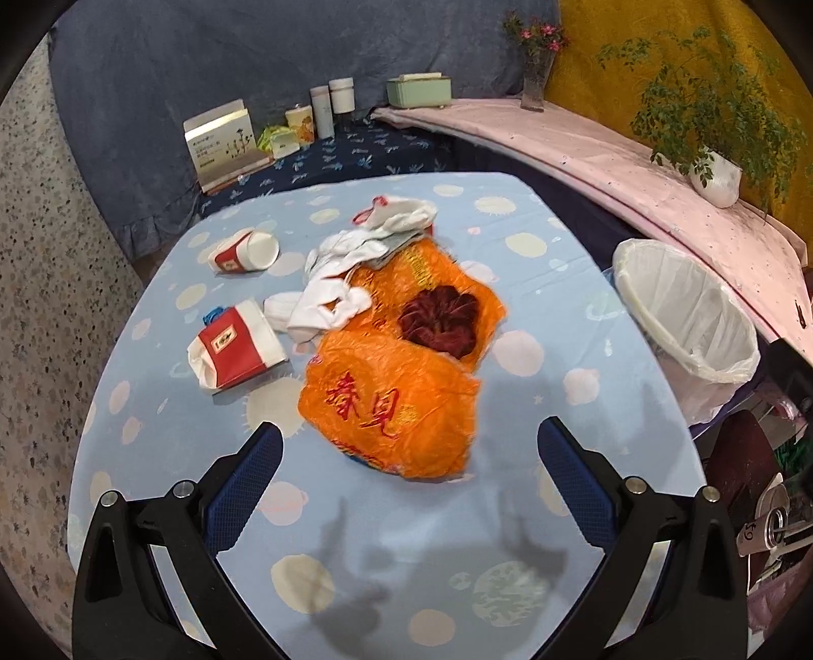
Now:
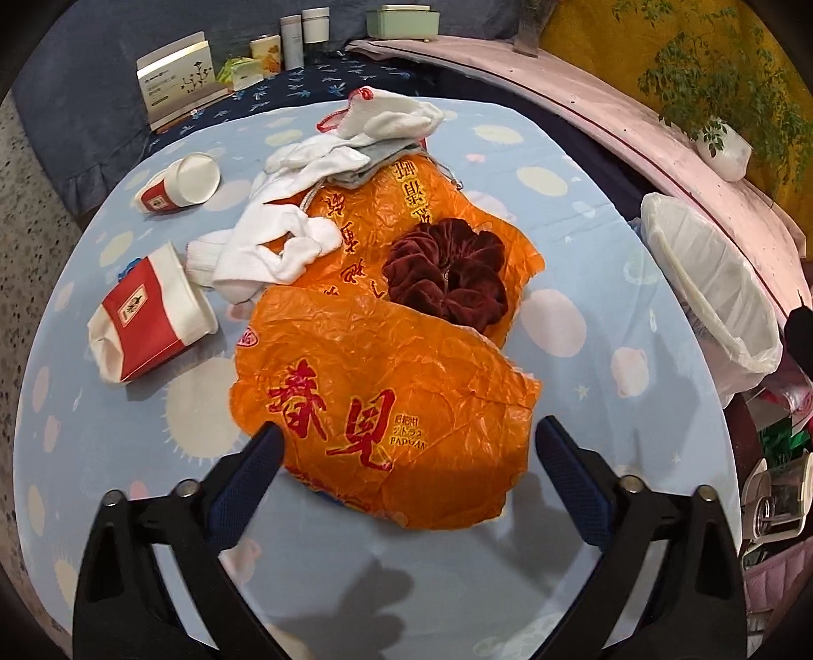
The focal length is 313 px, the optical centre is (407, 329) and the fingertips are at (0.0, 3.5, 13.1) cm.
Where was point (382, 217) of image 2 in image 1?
[399, 286]
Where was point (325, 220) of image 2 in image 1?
[361, 289]
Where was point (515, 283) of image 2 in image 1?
[486, 327]
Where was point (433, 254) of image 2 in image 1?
[429, 310]
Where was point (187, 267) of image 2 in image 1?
[266, 316]
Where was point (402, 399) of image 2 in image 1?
[405, 396]
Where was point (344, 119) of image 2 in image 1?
[370, 215]
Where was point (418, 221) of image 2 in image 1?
[423, 288]
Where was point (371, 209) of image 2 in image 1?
[391, 281]
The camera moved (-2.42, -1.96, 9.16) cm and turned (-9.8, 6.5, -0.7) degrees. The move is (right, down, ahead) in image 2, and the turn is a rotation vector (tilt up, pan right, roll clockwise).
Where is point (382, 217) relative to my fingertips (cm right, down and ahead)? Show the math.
Match in image 1: (399, 286)
Lens distortion: small
Without the rotation = (399, 286) rotated by (9.8, -6.5, 0.7) degrees = (363, 228)
Shift in x = 363 - 382 = -19 px
Pixels from centre = 363 - 407 = -44 px
Depth = (focal length · move right - pixels from centre · move ahead) / shift = (313 · (-2.42) - (-44) · 9.16) / (-19) = (-757.46 - (-403.04)) / (-19) = -354.42 / (-19) = 18.7 cm
Right of the camera ≈ -1.6 cm
Down from the camera ≈ -7.0 cm
Offset = (right, down, depth) - fingertips = (-1.6, -7.0, 18.7) - (0.0, 3.5, 13.1) = (-1.6, -10.5, 5.6) cm
Is that point where the fingertips would close? no
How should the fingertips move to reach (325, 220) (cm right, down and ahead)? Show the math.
Match in image 1: (361, 289)
Lens distortion: too large to triangulate
Depth ≈ 16.1 cm
Right of the camera ≈ -4.5 cm
Down from the camera ≈ -6.0 cm
Offset = (right, down, depth) - fingertips = (-4.5, -6.0, 16.1) - (0.0, 3.5, 13.1) = (-4.5, -9.5, 3.0) cm
Is that point where the fingertips would close? no
